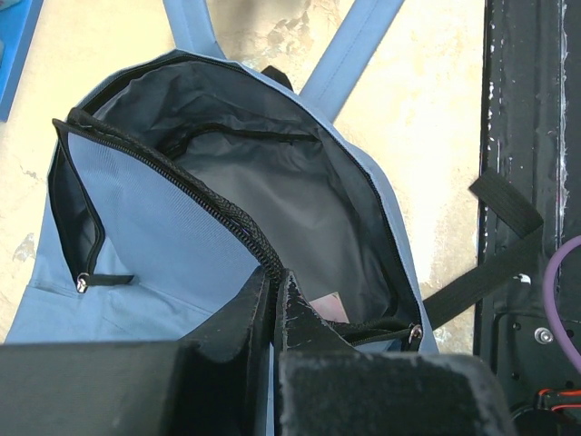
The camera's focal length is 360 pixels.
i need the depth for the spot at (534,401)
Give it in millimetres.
284 millimetres.
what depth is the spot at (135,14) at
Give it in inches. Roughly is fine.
16 inches or so.
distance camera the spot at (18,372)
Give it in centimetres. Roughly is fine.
Approximately 3 centimetres.
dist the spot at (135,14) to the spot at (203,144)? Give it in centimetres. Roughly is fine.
roughly 20 centimetres
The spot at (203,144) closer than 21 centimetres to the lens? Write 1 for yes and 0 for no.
0
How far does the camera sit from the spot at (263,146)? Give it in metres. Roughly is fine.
0.34 metres or so.
